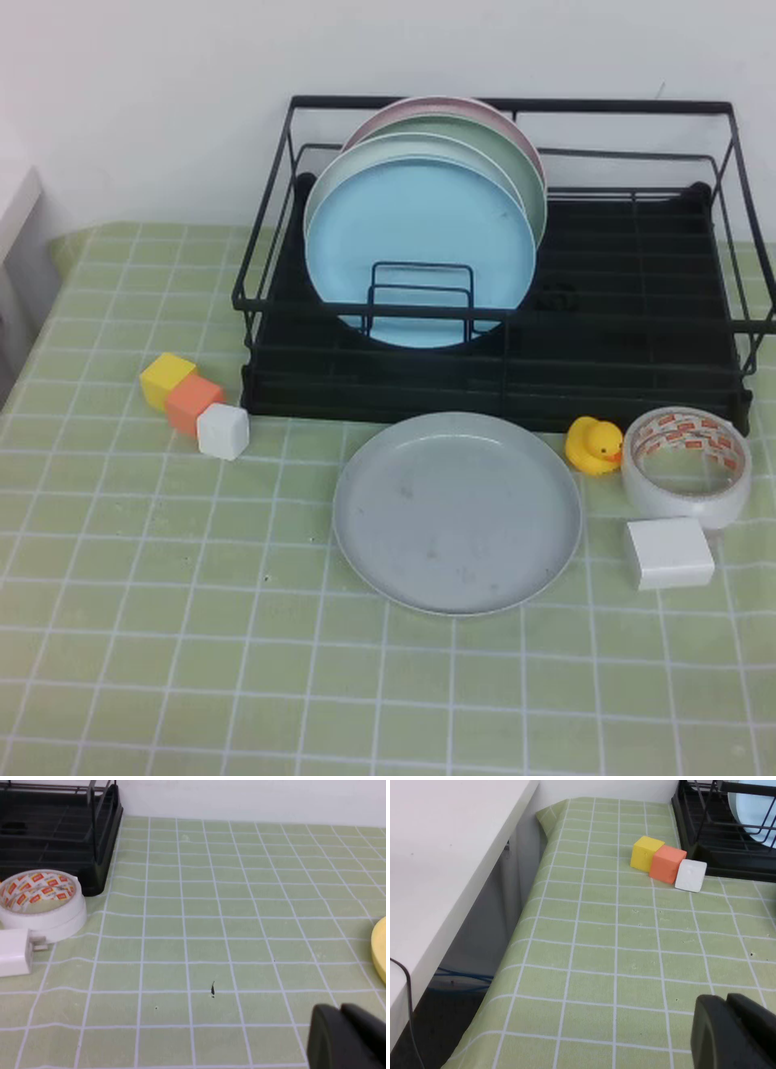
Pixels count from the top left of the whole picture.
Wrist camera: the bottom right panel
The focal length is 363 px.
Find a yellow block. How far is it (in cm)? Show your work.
Position in the image: (646, 852)
Opposite edges: (636, 868), (652, 837)
Apparent span = sqrt((652 - 636)**2 + (868 - 837)**2) = 35 px
True span ~ 4.9 cm
Depth = focal length * true span / apparent span = 363 * 4.9 / 35 = 50.8 cm
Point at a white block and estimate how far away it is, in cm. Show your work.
Position in the image: (691, 874)
Opposite edges: (686, 890), (694, 860)
Apparent span = sqrt((694 - 686)**2 + (890 - 860)**2) = 31 px
True span ~ 3.9 cm
Depth = focal length * true span / apparent span = 363 * 3.9 / 31 = 45.7 cm
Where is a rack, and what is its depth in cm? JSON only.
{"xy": [710, 840], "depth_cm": 54.7}
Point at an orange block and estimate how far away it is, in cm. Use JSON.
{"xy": [667, 863], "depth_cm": 49.2}
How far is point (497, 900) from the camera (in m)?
0.856
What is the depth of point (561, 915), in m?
0.443
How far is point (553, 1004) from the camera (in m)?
0.343
